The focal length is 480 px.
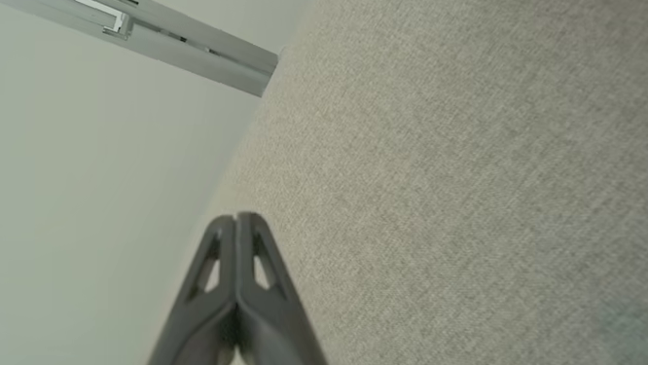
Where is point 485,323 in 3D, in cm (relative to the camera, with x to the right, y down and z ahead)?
(5.2, 4.7, 17.3)

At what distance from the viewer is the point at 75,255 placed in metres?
0.77

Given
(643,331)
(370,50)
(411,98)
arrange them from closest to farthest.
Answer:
1. (643,331)
2. (411,98)
3. (370,50)

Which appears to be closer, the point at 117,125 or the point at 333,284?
the point at 333,284

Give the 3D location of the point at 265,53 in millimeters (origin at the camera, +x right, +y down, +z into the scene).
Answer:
(-93, -203, 753)

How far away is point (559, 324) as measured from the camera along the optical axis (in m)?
0.15

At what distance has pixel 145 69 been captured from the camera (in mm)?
681

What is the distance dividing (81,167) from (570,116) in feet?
2.29

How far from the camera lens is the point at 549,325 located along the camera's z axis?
0.16 m

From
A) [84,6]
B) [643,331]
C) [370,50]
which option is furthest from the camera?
[84,6]

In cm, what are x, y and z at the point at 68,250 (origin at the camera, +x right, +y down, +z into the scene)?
(-43.6, 11.8, 75.5)

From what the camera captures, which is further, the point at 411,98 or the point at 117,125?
the point at 117,125

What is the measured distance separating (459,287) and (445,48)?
107 millimetres

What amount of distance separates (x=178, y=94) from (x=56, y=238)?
0.32 metres

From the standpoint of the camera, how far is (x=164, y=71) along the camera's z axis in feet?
2.28

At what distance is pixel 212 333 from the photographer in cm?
7.1

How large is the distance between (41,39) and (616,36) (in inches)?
25.89

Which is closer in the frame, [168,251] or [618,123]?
[618,123]

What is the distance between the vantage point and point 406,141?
22.9 cm

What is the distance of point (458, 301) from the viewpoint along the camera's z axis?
183mm

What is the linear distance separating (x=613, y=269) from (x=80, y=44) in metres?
0.67

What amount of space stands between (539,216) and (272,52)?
2.114 feet

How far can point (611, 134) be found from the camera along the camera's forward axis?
0.523 ft
